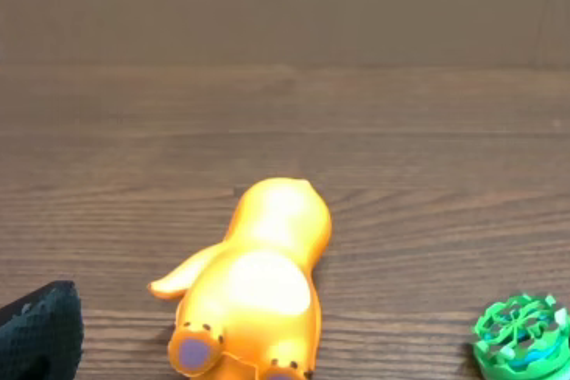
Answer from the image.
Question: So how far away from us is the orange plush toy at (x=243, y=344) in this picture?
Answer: 20.9 cm.

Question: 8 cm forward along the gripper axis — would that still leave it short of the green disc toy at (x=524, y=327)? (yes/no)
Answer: Yes.

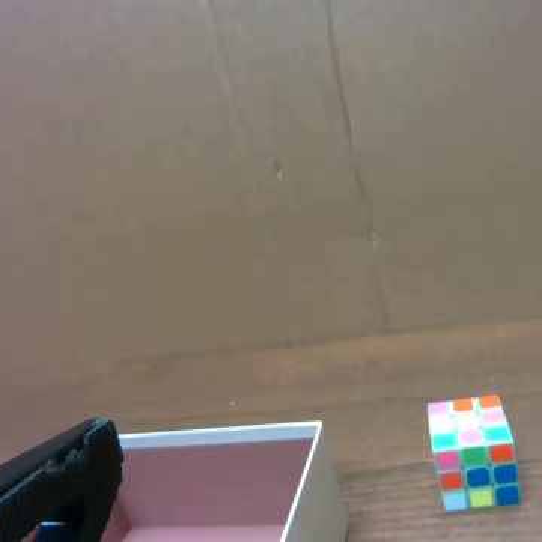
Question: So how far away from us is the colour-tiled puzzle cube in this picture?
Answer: 34.6 cm.

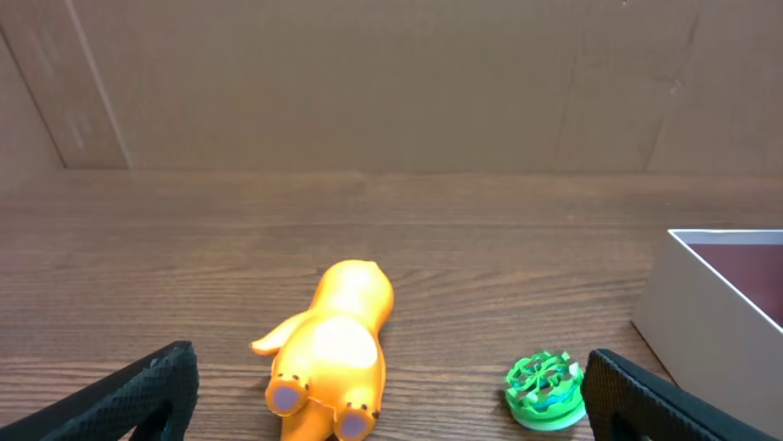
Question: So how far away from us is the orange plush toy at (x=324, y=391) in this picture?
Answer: 20.9 cm.

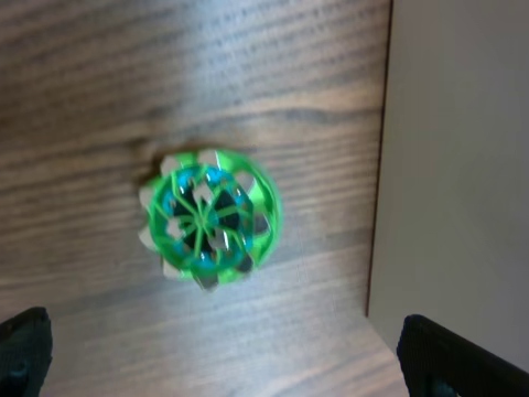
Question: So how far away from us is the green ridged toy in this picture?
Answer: 12.7 cm.

